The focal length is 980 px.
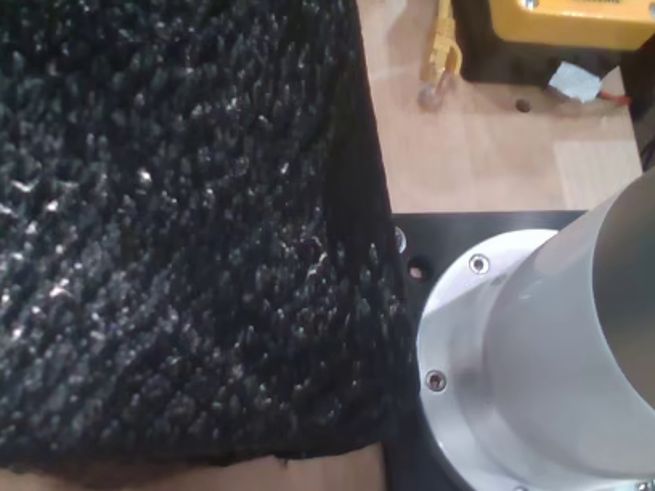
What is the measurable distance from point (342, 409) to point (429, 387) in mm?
104

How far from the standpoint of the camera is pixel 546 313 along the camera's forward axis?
0.322 metres

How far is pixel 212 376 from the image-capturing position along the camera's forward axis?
0.271 m

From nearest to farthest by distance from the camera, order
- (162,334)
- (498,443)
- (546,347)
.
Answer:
(162,334), (546,347), (498,443)

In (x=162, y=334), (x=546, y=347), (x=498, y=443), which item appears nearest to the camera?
(x=162, y=334)

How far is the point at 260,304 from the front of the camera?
283 millimetres

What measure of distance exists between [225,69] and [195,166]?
0.124ft

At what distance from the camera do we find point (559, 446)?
0.341 m

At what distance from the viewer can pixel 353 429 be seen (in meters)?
0.281

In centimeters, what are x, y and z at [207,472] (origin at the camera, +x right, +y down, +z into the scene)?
(-4.4, 8.4, 35.7)

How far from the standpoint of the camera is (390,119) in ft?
1.416

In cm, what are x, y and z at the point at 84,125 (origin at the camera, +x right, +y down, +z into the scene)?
(-7.2, -3.5, 28.8)

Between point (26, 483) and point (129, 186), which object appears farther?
point (26, 483)

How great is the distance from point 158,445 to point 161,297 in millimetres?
41

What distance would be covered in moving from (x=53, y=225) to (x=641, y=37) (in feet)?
0.894

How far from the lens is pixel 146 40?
30.7 centimetres

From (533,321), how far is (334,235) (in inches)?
3.08

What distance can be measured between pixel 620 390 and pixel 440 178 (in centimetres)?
16.1

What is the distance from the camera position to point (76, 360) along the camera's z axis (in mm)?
262

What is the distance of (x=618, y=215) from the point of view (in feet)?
0.958

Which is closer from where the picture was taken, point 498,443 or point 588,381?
point 588,381

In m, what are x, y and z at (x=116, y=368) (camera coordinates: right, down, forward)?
(-0.058, 0.034, 0.264)
